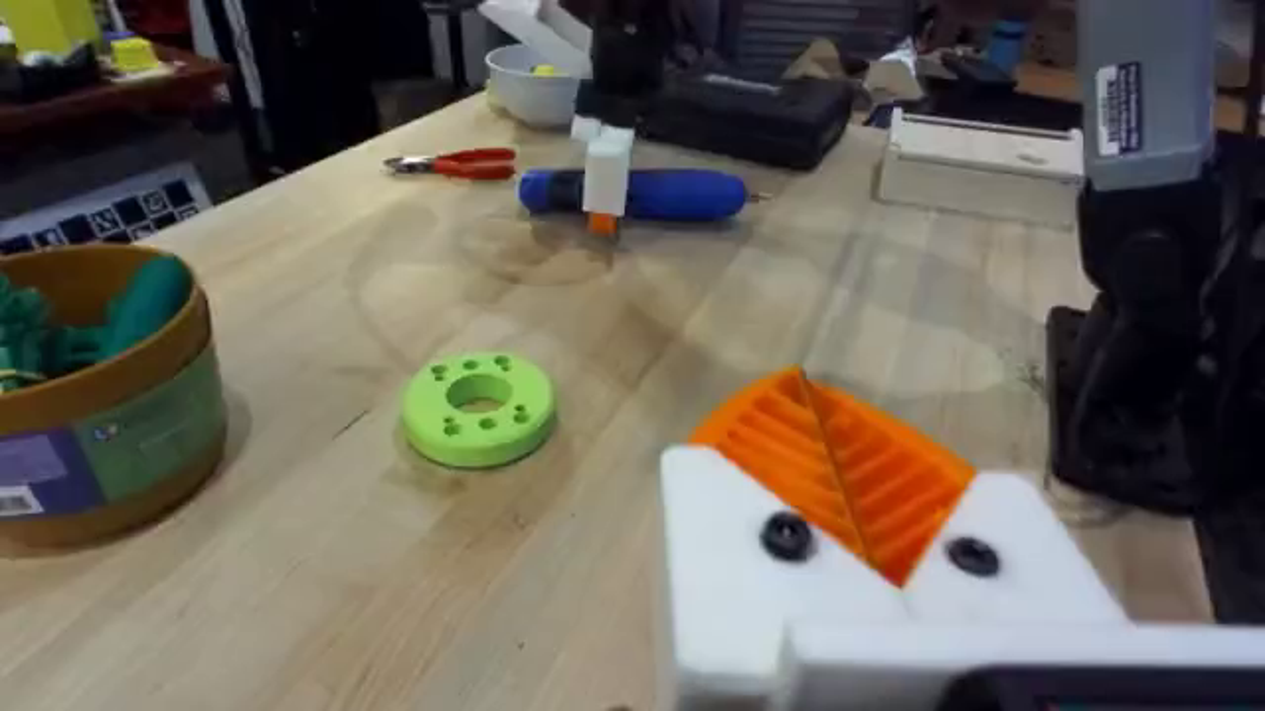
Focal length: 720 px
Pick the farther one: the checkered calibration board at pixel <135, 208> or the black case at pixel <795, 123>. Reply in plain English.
The checkered calibration board, it's more distant.
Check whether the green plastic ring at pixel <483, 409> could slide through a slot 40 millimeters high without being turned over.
Yep
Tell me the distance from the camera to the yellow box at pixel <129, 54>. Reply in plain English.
About 1358 millimeters from the camera.
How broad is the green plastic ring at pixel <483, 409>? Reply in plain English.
I'd put it at 86 millimeters.
